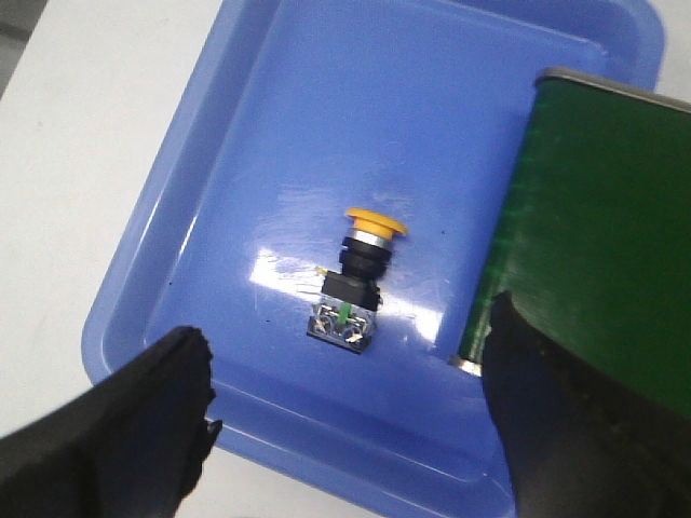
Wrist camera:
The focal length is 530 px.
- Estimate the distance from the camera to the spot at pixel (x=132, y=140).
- 34.8 centimeters.
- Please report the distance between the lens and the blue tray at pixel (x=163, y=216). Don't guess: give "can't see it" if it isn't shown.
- 31.7 centimeters.
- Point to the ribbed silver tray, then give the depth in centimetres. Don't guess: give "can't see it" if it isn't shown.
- can't see it
